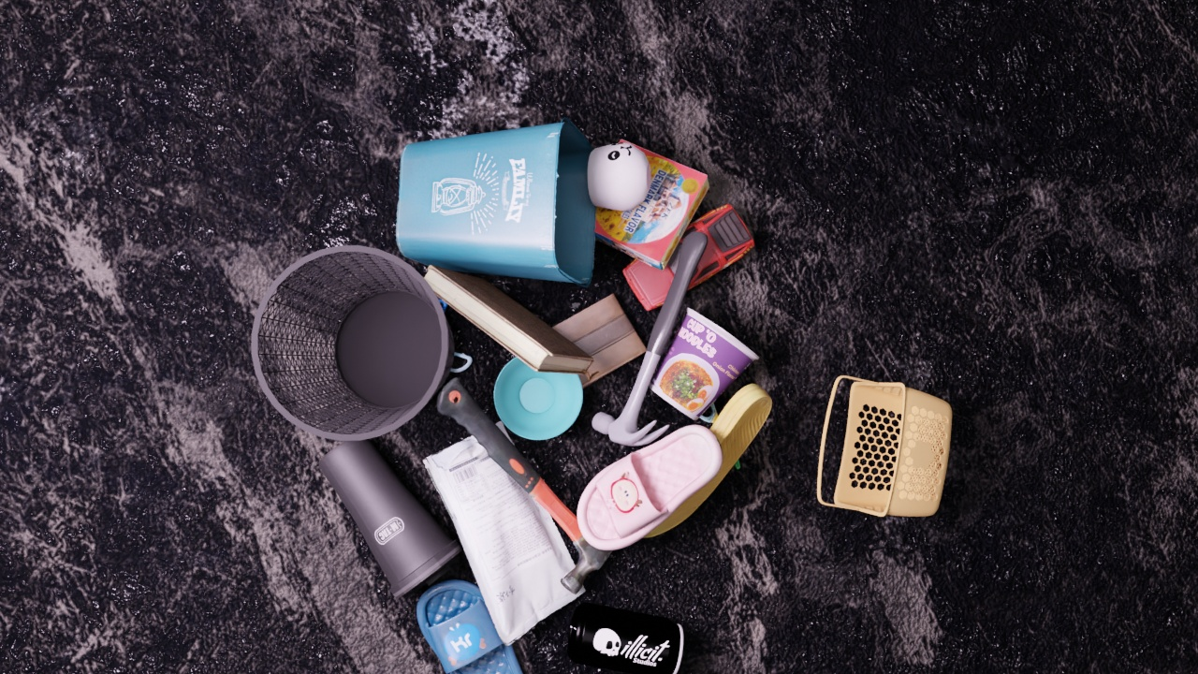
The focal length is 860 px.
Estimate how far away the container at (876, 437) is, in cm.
120.8
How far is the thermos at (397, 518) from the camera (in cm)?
114.2
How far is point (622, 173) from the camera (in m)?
1.13
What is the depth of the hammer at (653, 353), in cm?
117.6
